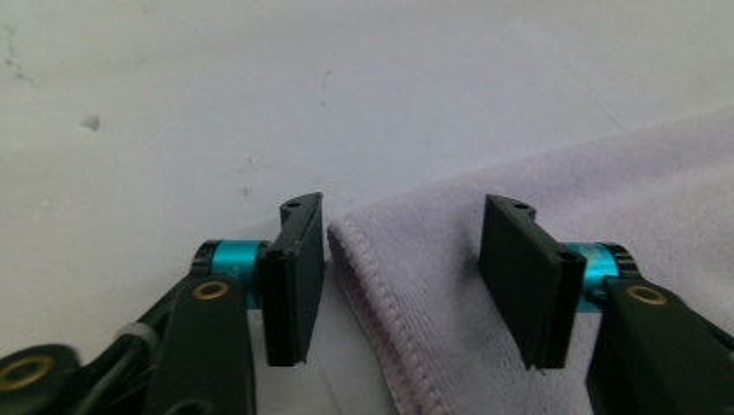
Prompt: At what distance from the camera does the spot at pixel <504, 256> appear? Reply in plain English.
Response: 0.085 m or so.

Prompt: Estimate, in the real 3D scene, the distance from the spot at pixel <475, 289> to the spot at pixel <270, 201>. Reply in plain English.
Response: That's roughly 0.066 m.

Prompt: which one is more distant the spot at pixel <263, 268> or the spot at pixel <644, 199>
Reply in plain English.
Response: I think the spot at pixel <644, 199>.

